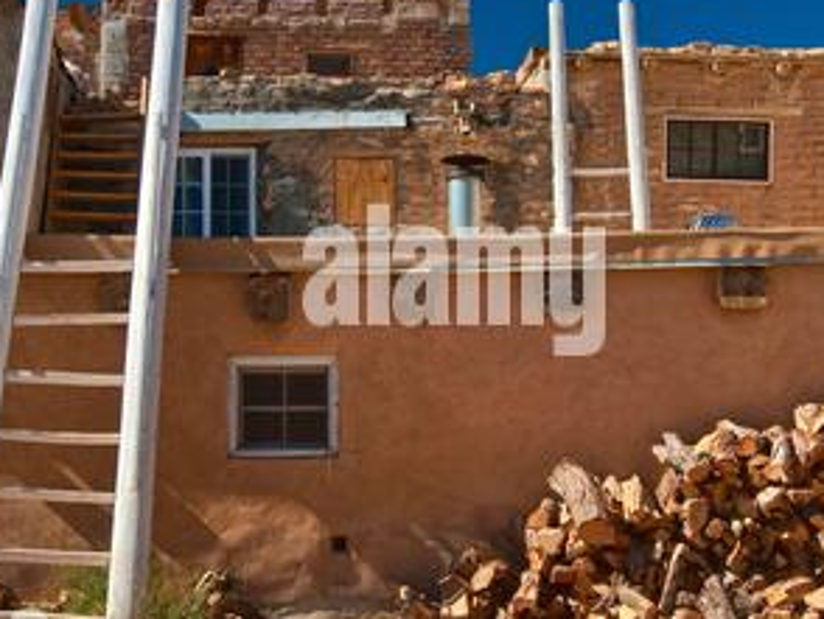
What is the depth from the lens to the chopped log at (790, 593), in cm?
746.1
